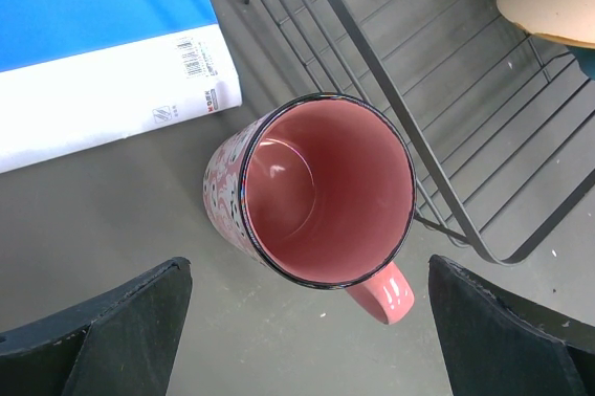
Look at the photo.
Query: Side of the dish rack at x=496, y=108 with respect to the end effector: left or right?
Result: right
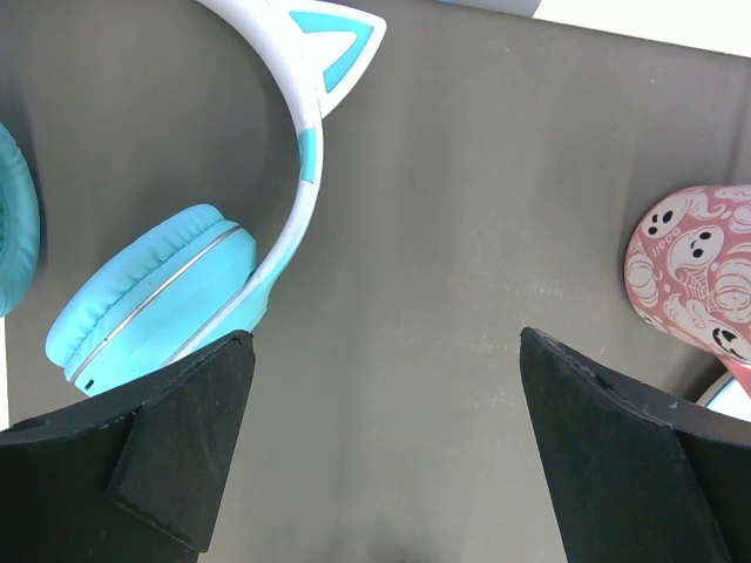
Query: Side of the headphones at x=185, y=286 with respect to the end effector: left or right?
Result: left
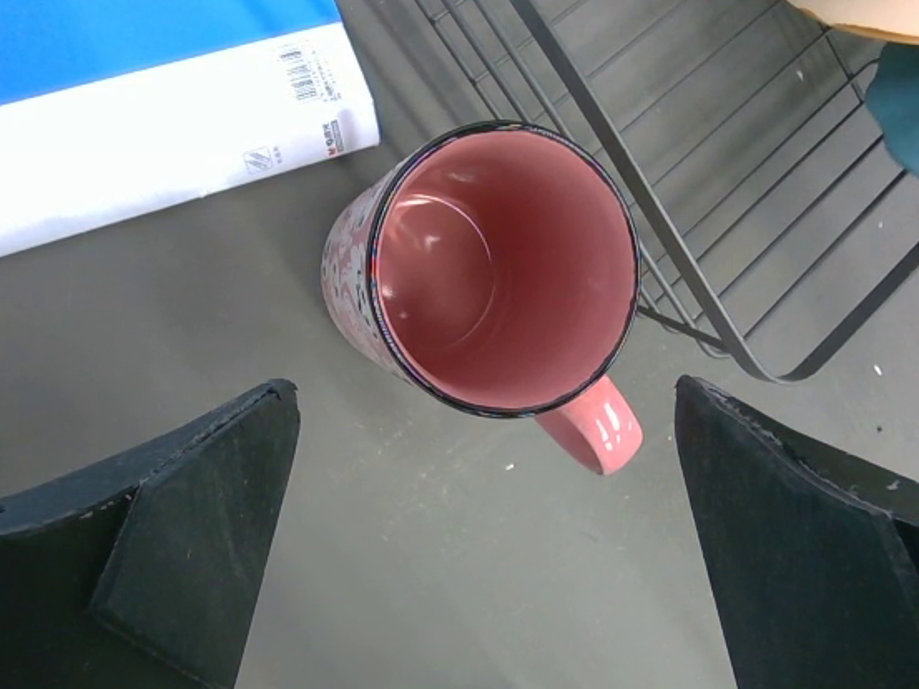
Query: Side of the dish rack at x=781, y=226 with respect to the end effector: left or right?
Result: right
